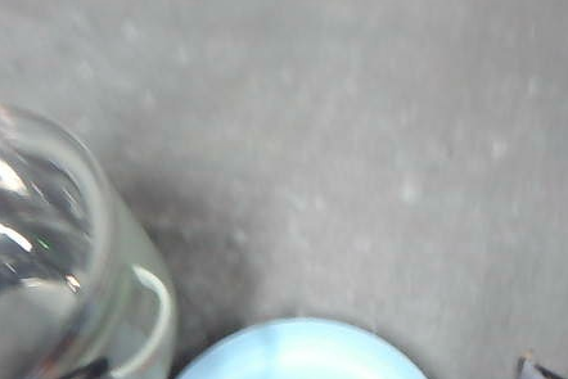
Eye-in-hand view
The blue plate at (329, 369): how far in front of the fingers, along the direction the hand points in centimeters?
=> 22.8
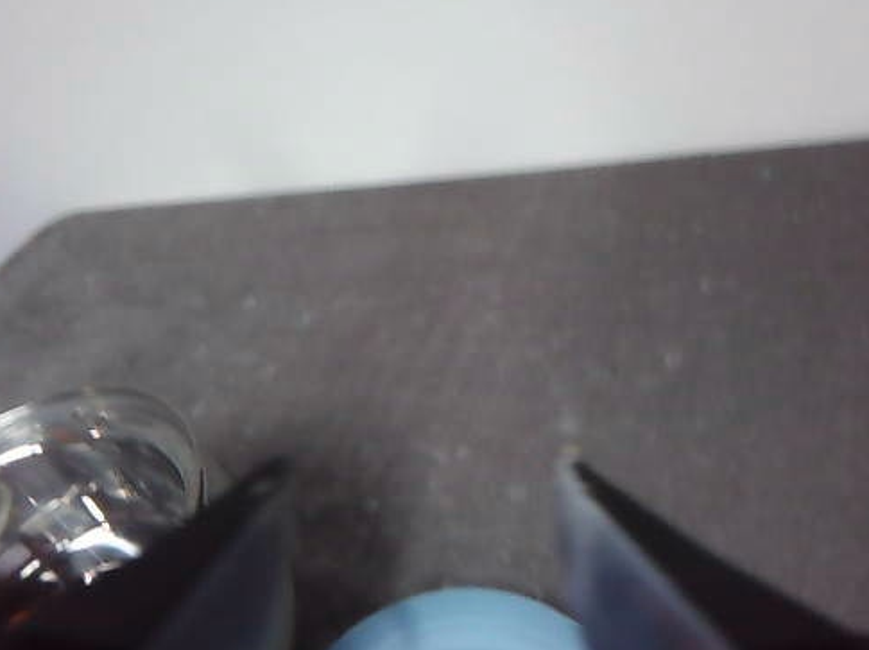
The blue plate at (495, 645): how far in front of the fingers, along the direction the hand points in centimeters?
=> 23.1
